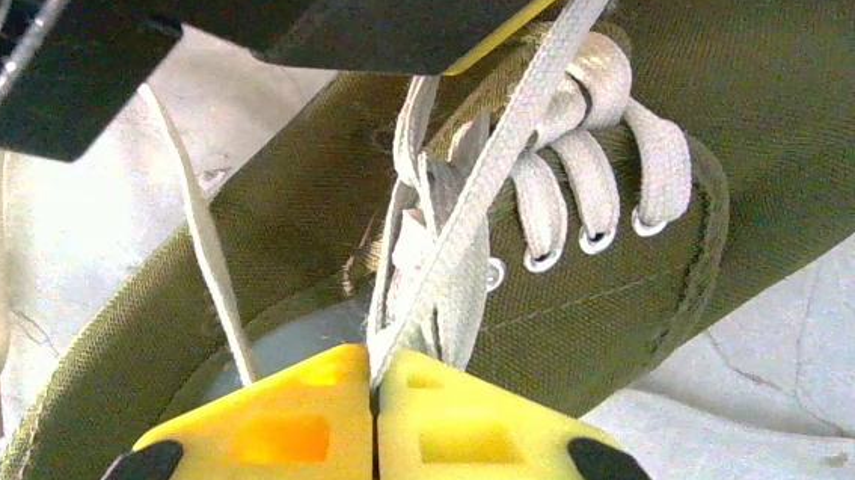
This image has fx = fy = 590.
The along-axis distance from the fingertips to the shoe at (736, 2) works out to 2.3 inches.
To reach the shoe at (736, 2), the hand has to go right.
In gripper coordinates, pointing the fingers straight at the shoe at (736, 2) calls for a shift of 3.0 inches to the right and 1.8 inches up.
